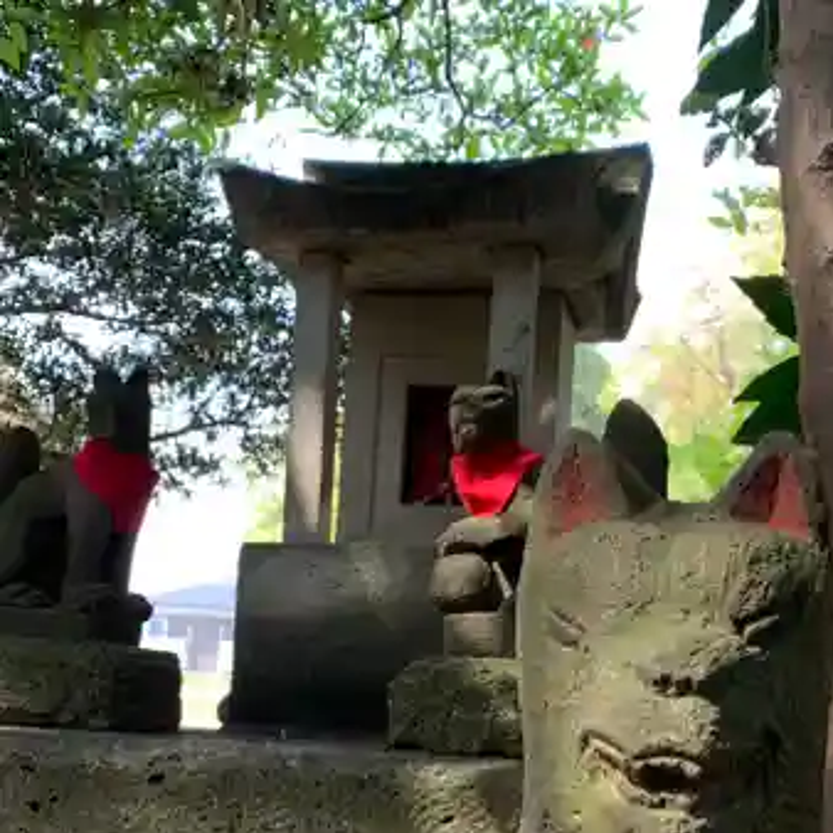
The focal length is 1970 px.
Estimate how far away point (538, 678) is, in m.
1.734
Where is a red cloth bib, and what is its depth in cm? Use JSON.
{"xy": [117, 481], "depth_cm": 245.0}
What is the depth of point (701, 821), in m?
1.610
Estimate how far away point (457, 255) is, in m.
3.198
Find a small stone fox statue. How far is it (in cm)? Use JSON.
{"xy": [486, 518], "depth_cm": 234.4}
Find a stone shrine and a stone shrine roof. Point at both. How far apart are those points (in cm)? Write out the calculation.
Stone shrine: pixel (400, 383), depth ≈ 335.2 cm
Stone shrine roof: pixel (459, 225), depth ≈ 312.5 cm
Gap in the image plane ≈ 24.5 cm
Depth gap = 335.2 - 312.5 = 22.7 cm
Total distance = √(gap in the image plane² + depth gap²) = √(24.5² + 22.7²) = 33.4 cm
